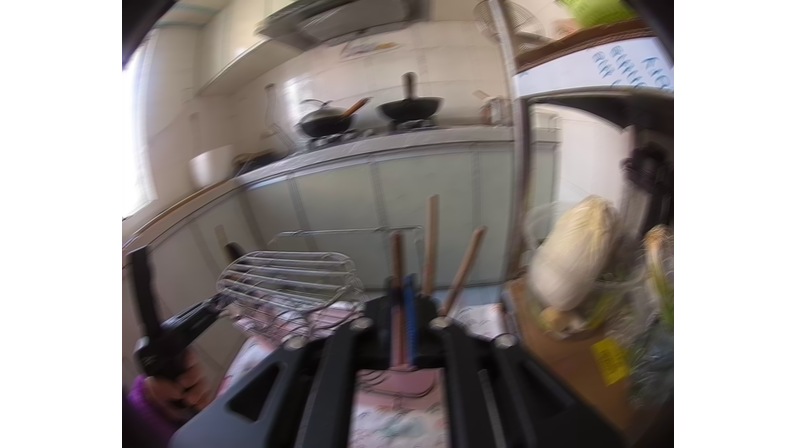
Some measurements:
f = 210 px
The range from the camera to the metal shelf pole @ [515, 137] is 0.288m.
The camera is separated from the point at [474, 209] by 0.830m.
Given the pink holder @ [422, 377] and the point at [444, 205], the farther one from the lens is the point at [444, 205].
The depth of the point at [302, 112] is 1.223m.
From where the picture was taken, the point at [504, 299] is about 0.390m away.
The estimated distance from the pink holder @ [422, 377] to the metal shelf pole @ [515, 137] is 0.360m.
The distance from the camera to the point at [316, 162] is 0.805m.
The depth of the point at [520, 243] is 0.359m.
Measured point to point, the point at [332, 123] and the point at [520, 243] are 0.981m apart.
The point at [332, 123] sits 0.940m from the camera.
